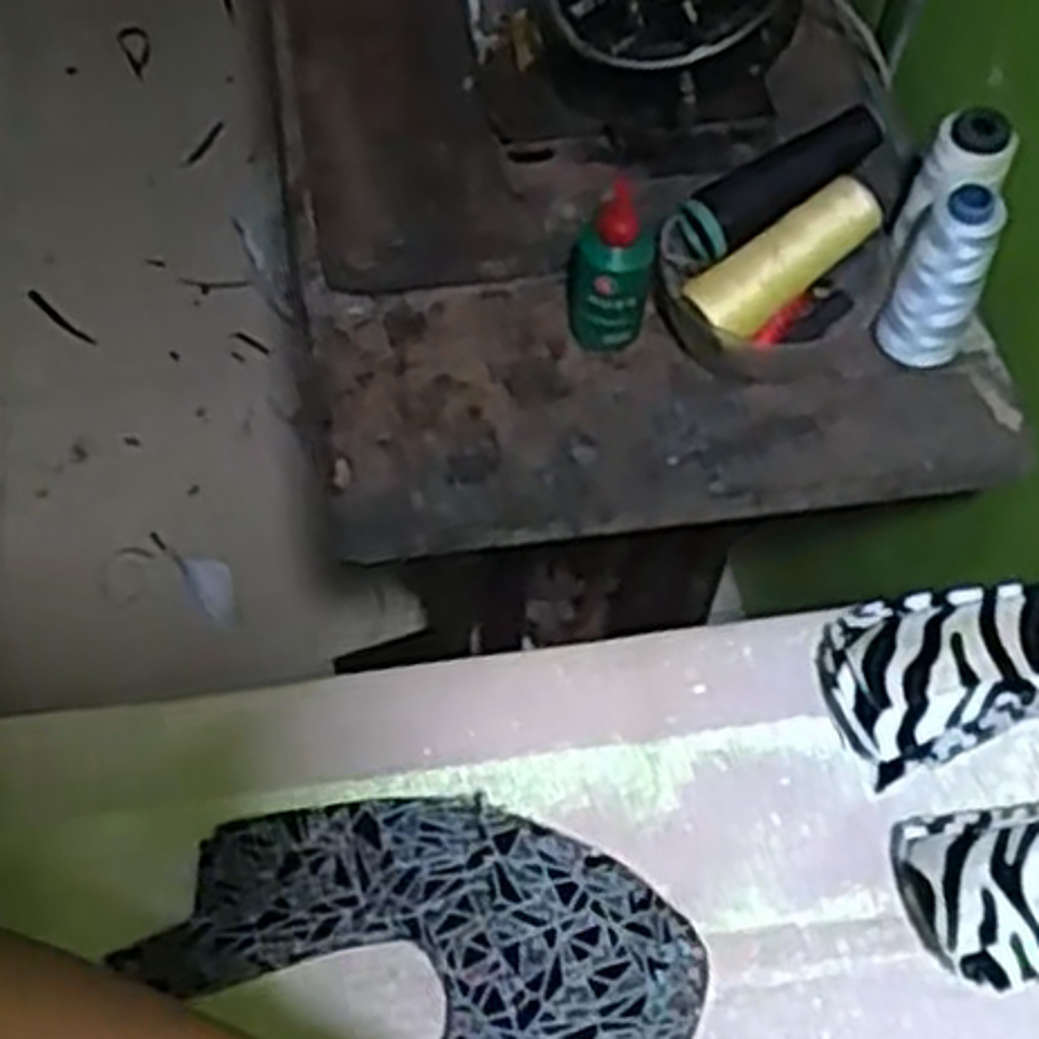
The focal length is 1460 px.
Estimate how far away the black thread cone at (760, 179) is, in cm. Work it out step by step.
Opposite edges: (667, 252), (875, 115)
Real size ≈ 13.4 cm
Size in the image = √((875 - 667)² + (252 - 115)²) = 249 px
Distance from the camera = focal length · real size / size in the image = 1460 · 13.4 / 249 = 78.6 cm
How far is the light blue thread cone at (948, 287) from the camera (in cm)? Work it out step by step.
Opposite edges: (983, 185), (904, 368)
Real size ≈ 10.6 cm
Size in the image = √((983 - 904)² + (368 - 185)²) = 199 px
Distance from the camera = focal length · real size / size in the image = 1460 · 10.6 / 199 = 77.8 cm
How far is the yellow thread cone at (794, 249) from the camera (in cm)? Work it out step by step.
Opposite edges: (706, 323), (868, 189)
Real size ≈ 11.4 cm
Size in the image = √((868 - 706)² + (323 - 189)²) = 210 px
Distance from the camera = focal length · real size / size in the image = 1460 · 11.4 / 210 = 79.3 cm
